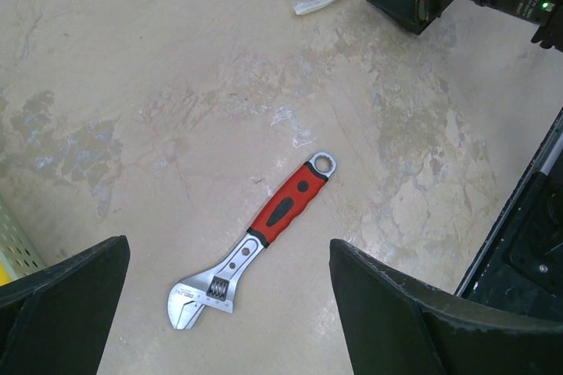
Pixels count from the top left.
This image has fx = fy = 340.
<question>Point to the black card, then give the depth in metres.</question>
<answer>can't see any black card</answer>
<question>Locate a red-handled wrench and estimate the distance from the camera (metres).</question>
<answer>x=276, y=219, 0.37m</answer>
